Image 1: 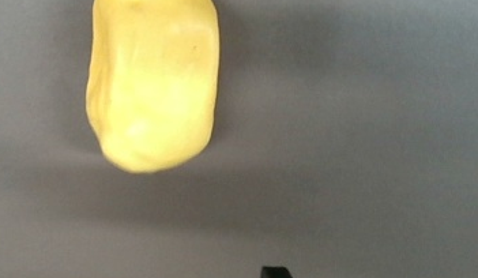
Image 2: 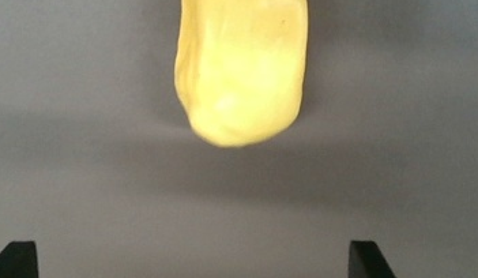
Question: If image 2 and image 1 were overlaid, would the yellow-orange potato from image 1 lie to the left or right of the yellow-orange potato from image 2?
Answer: Left

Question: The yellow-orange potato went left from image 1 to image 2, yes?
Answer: No

